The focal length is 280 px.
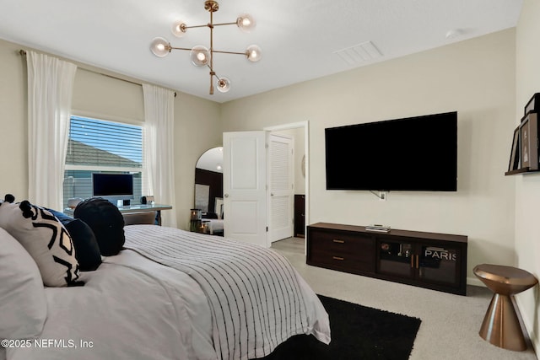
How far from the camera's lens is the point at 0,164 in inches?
123

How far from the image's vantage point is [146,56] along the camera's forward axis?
355cm

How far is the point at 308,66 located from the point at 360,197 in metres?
1.93

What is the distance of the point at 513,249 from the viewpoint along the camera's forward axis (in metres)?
2.88

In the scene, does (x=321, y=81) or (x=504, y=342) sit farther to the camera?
(x=321, y=81)

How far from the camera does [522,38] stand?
2551mm

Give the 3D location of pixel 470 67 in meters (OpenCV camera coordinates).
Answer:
(2.20, -1.24, 3.12)

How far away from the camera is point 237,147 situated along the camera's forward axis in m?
4.99

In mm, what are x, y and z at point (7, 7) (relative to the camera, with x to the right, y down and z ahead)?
(-2364, -1556, 2557)

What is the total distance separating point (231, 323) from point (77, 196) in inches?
135

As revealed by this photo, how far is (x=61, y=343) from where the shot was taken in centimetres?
90

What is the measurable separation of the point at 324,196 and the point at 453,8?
2610 millimetres

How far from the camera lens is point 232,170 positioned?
16.4 ft

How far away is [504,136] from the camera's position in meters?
2.92

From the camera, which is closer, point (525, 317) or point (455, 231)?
point (525, 317)

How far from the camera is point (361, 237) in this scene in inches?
136

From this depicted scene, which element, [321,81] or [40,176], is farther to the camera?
[321,81]

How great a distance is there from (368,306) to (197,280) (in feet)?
6.12

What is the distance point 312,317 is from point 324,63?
317 centimetres

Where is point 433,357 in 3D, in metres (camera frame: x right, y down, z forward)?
(1.05, 1.14, 1.83)

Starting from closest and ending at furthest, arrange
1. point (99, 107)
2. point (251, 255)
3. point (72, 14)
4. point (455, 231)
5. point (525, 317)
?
point (251, 255)
point (525, 317)
point (72, 14)
point (455, 231)
point (99, 107)

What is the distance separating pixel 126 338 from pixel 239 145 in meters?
4.14

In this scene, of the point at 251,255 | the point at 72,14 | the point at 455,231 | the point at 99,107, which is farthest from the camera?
the point at 99,107
